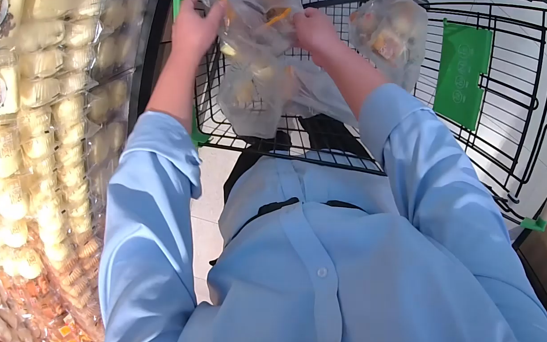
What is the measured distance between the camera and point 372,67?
0.359 metres

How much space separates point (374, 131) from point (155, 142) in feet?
0.855

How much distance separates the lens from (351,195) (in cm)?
39.6

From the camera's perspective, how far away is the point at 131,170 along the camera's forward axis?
27.7cm

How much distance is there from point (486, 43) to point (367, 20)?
0.324 meters

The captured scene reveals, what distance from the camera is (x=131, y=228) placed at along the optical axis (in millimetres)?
238

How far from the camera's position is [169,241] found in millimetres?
257

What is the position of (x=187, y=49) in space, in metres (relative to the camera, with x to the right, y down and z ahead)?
(-0.128, -0.181, 0.364)

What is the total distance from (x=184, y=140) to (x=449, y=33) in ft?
2.236

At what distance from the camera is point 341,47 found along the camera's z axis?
1.224 ft

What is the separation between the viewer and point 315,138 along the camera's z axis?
1.219 meters

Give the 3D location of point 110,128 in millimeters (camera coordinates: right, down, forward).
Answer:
(-379, -107, 558)

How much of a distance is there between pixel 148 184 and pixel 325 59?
0.305 meters

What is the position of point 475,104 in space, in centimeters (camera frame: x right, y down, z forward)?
(48.2, -17.8, 52.3)

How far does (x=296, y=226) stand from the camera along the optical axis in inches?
11.14

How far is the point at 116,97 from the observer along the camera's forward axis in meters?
0.526
